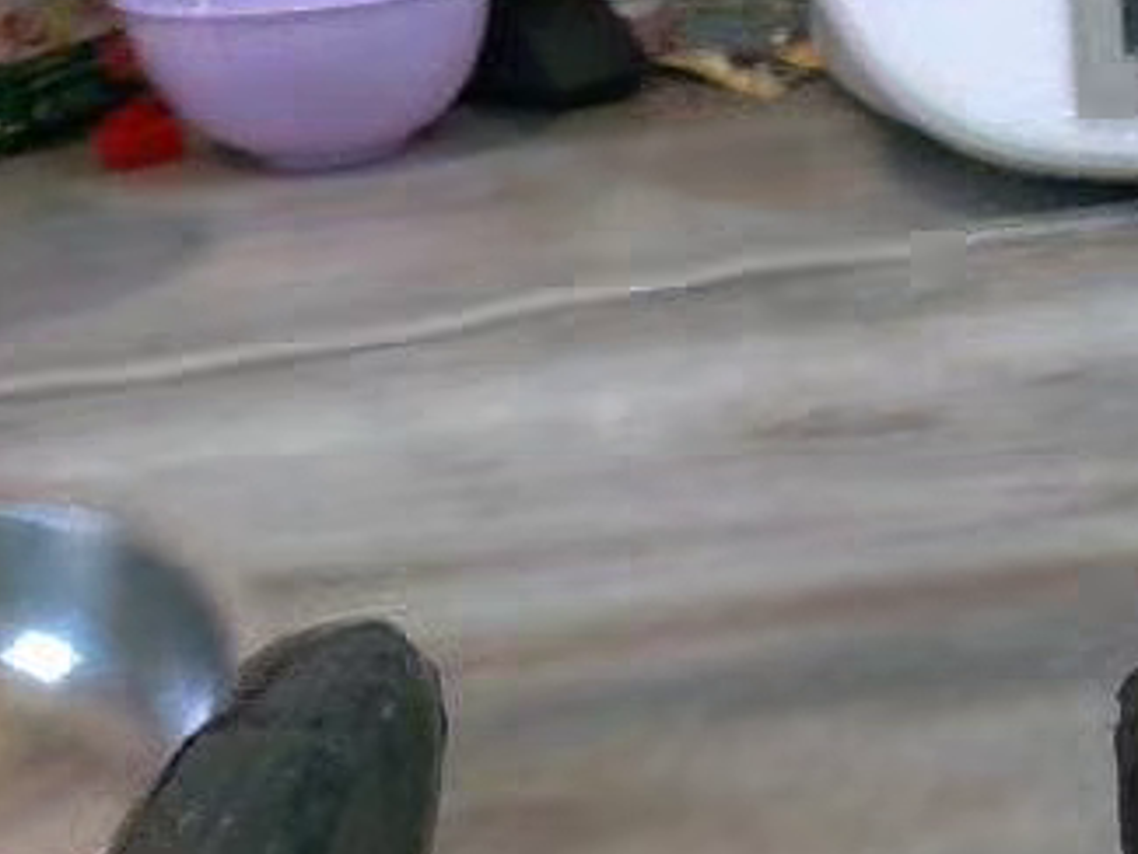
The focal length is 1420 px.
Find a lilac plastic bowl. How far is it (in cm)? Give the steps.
Position in the image: (302, 47)
Endpoints: (147, 78), (481, 39)
Size in pixels = √((481 − 147)² + (78 − 39)²) = 336 px
Actual size ≈ 12.1 cm
Depth = focal length × actual size ÷ size in pixels = 1420 × 12.1 ÷ 336 = 51.1 cm
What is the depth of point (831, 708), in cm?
23.4
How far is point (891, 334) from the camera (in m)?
0.371
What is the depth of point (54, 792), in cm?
20.8
